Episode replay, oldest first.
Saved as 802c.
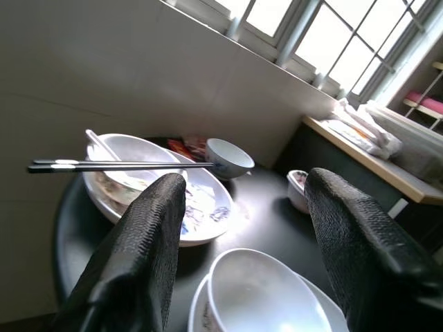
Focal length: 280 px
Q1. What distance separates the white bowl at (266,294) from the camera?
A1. Approx. 31.1 cm

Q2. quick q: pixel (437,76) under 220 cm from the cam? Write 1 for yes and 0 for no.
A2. 1

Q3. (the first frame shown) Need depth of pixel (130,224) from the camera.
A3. Approx. 6.5 cm

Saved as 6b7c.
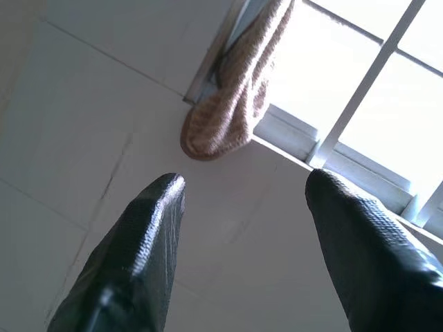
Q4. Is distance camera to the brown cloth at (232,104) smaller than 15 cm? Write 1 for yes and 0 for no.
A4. 0

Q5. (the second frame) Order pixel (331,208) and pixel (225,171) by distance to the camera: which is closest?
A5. Pixel (331,208)

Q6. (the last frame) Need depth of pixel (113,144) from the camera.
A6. Approx. 42.2 cm

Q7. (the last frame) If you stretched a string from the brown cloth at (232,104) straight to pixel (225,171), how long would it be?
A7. Approx. 9.0 cm

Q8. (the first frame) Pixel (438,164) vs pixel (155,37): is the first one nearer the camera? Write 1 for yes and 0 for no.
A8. 0

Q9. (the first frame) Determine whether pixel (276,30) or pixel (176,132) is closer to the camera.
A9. Pixel (176,132)

